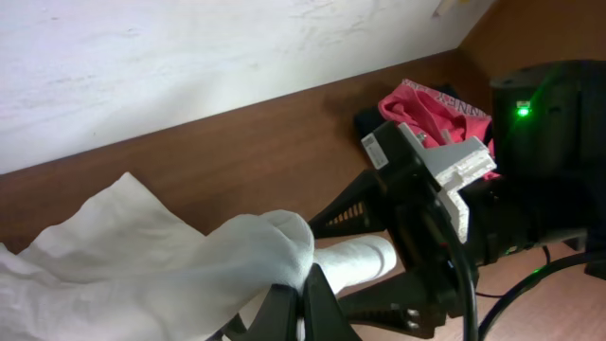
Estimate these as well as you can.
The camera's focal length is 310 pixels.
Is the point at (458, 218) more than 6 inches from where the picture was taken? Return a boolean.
true
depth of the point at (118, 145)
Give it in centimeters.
50.4 centimeters
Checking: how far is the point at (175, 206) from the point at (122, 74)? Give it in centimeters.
20.1 centimeters
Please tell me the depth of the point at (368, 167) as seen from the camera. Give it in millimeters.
596 millimeters
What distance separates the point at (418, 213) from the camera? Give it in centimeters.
19.5 centimeters
